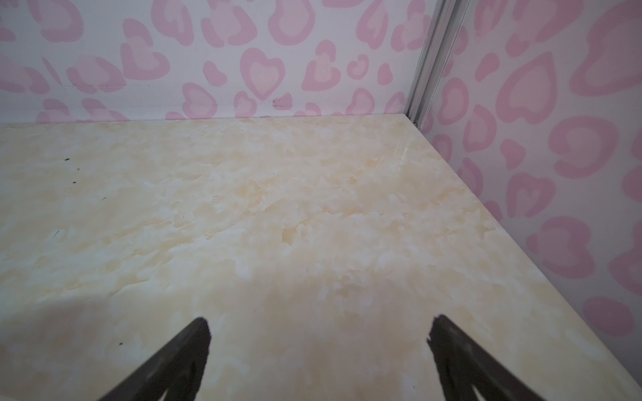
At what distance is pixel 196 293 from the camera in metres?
0.187

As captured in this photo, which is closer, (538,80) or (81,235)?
(81,235)

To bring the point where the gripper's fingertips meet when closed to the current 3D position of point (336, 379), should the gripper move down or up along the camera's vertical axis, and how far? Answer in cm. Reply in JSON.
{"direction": "down", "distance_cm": 6.4}

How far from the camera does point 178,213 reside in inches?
9.56

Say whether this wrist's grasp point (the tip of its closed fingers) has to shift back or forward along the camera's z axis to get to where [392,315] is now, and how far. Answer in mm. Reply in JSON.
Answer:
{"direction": "forward", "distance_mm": 90}

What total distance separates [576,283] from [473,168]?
176 mm

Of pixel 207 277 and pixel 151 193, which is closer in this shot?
pixel 207 277

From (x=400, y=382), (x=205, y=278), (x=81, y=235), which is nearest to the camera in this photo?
(x=400, y=382)

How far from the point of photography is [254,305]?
0.600ft

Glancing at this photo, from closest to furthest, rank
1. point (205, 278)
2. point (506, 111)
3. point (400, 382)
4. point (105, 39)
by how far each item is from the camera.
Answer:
point (400, 382)
point (205, 278)
point (506, 111)
point (105, 39)

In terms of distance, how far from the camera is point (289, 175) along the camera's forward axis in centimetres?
29.6

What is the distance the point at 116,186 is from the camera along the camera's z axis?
264 mm

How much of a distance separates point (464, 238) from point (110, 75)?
21.27 inches

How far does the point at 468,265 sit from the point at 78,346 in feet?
1.061

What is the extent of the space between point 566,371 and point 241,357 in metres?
0.237

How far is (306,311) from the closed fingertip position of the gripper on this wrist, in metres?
0.095

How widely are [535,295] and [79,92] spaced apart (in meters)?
0.644

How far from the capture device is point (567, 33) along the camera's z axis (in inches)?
9.21

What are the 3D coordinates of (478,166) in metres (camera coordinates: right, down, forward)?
(0.244, -0.049, 0.344)

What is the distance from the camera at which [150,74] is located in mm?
356

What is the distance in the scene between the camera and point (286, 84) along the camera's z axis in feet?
1.309

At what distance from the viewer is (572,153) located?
0.777 ft

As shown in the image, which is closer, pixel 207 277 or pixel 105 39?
pixel 207 277

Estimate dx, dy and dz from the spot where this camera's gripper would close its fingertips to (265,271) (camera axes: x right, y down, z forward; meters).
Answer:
(-0.048, 0.010, 0.109)

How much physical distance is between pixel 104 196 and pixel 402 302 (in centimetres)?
33.0

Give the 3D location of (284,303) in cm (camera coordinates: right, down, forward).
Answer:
(-2.9, 8.0, 18.5)

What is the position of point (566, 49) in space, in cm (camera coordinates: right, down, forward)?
(26.0, -14.9, 23.6)
